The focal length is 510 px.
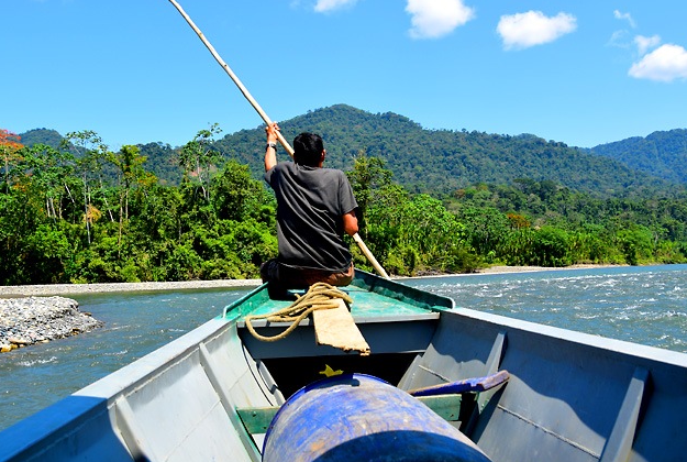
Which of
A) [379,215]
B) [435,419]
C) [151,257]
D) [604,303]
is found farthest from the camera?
[379,215]

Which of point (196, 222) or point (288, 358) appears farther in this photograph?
point (196, 222)

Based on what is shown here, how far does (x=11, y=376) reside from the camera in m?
6.85

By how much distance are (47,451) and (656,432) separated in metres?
1.67

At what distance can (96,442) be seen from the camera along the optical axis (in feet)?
4.25

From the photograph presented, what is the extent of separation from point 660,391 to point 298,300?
1.70 m

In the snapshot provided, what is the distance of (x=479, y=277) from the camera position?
29.4m

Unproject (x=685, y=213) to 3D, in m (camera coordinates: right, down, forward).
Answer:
(43.21, -2.10, 67.76)

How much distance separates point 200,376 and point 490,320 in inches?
54.9

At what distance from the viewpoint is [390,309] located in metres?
3.33

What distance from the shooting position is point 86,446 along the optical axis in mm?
1248

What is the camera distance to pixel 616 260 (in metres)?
41.8

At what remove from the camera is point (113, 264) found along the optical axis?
89.1 ft

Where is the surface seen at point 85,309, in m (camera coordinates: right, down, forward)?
(-8.35, 2.54, 16.05)

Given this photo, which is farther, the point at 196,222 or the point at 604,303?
the point at 196,222

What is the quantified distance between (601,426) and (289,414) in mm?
1042

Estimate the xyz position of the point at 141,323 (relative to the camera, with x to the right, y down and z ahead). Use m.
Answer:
(-4.85, 2.23, 11.97)

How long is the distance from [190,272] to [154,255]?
2192mm

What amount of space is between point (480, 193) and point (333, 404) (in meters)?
81.8

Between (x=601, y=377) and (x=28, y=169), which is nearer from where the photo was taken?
(x=601, y=377)

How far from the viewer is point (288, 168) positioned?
10.4 feet

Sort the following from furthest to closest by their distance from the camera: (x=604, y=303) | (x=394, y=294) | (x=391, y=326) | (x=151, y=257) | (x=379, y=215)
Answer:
(x=379, y=215), (x=151, y=257), (x=604, y=303), (x=394, y=294), (x=391, y=326)

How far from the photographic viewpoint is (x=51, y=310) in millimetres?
13153
